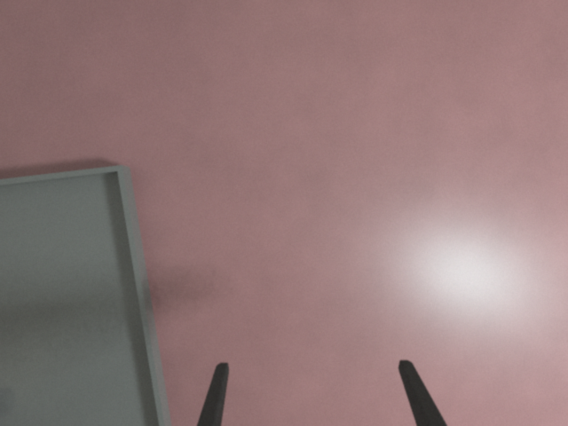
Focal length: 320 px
Query: ok so the point at (82,57) and the point at (362,346), which one is further away from the camera in this shot
Result: the point at (362,346)
Query: In this picture, how far from the camera is the point at (198,42)?
Result: around 6.9 in
Query: Measure the straight-line distance from the point at (483,66) to the point at (56,302).
Result: around 11.0 in
Query: Say which is more distant from the camera: the point at (483,66) or the point at (56,302).
Result: the point at (483,66)
Query: dist the point at (558,344) to the point at (198,42)?
Result: around 11.5 in
Query: Need depth of the point at (558,344) from the camera.
Result: around 8.4 in
Query: What distance is the point at (537,356) from the camera at?
Result: around 8.3 in
Query: How far apart are the point at (82,57) and the point at (537,356) in real space, point to point?
Result: around 12.8 in
